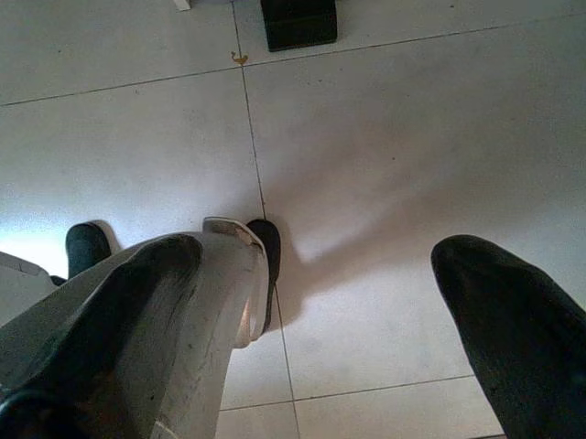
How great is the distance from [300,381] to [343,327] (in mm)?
123

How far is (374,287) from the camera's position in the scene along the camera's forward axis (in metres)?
0.62

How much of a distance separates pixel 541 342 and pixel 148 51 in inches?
25.60

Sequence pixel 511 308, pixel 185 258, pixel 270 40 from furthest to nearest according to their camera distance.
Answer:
pixel 270 40 > pixel 185 258 > pixel 511 308

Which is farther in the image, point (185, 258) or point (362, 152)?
point (362, 152)

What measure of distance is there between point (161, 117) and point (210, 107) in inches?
3.16

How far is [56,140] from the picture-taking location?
59.7 centimetres

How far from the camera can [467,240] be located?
0.09m

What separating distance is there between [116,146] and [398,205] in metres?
0.47

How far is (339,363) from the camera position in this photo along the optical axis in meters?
0.64

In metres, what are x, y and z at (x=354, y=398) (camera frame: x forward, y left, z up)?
(0.642, -0.107, -0.314)

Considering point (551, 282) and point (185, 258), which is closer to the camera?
point (551, 282)

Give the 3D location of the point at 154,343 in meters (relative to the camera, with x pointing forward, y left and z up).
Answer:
(0.074, 0.028, -0.025)

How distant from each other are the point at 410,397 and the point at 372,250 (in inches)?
10.64

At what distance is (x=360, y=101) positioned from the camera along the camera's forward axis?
22.95 inches

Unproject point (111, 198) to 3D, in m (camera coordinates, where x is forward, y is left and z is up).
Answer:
(0.606, 0.300, 0.033)

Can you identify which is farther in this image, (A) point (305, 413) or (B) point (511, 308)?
(A) point (305, 413)

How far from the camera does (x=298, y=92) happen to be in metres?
0.58

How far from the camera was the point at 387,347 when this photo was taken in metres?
0.63

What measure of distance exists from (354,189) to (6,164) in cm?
57.1

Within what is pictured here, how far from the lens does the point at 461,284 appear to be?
0.290 ft

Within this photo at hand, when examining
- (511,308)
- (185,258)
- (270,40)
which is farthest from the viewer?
(270,40)

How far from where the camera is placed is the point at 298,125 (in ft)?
1.93
